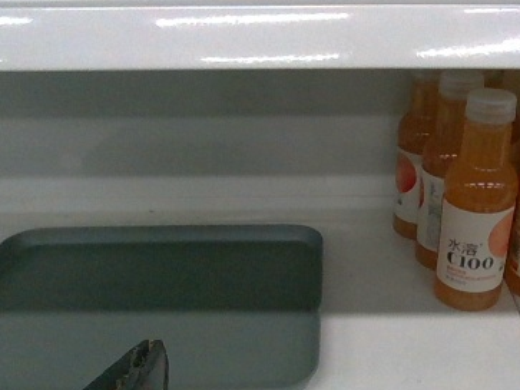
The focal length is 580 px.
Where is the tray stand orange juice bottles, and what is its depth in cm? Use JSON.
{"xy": [476, 217], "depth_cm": 49.5}
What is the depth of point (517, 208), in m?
0.519
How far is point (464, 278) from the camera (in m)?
0.524
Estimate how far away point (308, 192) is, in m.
0.693
